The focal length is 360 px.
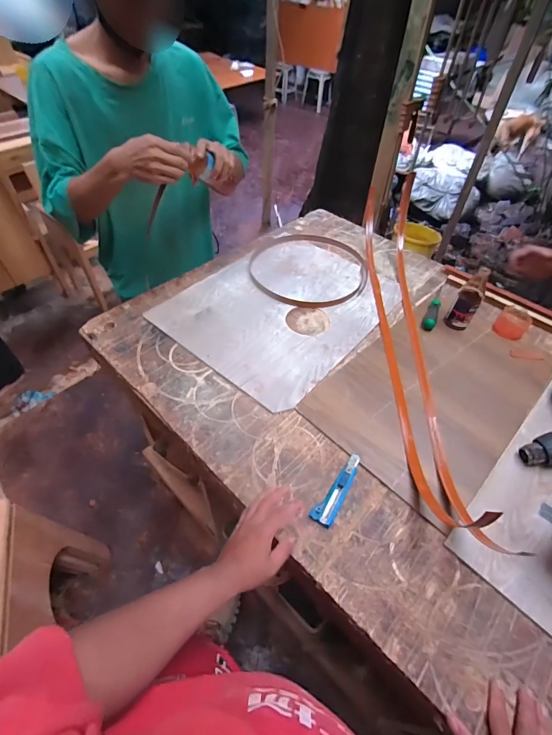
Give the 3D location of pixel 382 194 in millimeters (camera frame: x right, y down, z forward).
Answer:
(622, -1014, 2114)

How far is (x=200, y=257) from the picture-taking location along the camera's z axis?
111.4 centimetres

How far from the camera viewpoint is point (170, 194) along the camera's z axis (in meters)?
0.941

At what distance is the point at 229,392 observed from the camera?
0.813 m

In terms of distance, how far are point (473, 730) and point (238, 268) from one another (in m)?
1.076

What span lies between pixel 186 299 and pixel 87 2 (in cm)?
62.1

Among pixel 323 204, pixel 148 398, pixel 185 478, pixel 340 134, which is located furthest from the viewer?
pixel 323 204

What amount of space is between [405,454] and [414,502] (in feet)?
0.312

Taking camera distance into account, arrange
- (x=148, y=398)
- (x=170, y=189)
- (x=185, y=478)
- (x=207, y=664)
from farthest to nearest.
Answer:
(x=185, y=478)
(x=170, y=189)
(x=148, y=398)
(x=207, y=664)

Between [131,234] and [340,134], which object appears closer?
[131,234]

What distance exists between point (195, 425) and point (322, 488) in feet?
0.949

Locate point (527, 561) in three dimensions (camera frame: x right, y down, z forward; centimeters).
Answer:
(41.5, 32.1, 59.5)

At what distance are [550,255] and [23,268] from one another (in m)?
2.509

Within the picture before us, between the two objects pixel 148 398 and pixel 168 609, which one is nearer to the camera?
pixel 168 609

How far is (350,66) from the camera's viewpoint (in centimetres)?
195.2

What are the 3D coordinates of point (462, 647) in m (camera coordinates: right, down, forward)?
(0.271, 0.407, 0.524)

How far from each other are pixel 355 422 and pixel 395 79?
6.392 feet

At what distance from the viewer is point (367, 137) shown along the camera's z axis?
2.212 metres

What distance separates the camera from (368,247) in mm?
1191

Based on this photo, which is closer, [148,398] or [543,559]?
[543,559]

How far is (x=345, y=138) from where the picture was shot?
2.188 m

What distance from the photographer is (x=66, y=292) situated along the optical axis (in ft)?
7.755

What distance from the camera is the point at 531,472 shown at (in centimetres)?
69.4
